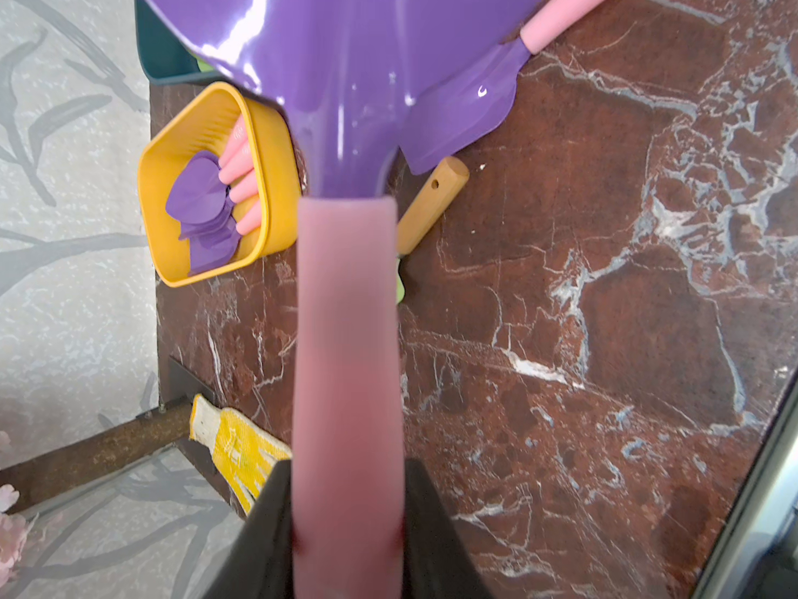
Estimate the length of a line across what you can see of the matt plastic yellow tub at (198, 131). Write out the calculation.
Physical size ≈ 18.8 cm
Edges: (199, 96), (236, 268)
Size in pixels = √((236 - 199)² + (268 - 96)²) = 176 px
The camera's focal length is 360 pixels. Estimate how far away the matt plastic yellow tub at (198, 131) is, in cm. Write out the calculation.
Distance from the camera = focal length × physical size / size in pixels = 360 × 18.8 / 176 = 38.5 cm
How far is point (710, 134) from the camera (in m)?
0.191
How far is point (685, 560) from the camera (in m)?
0.222
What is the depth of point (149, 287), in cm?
65.3
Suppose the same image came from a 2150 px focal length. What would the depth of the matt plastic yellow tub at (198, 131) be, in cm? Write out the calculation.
Distance from the camera = focal length × physical size / size in pixels = 2150 × 18.8 / 176 = 229.7 cm
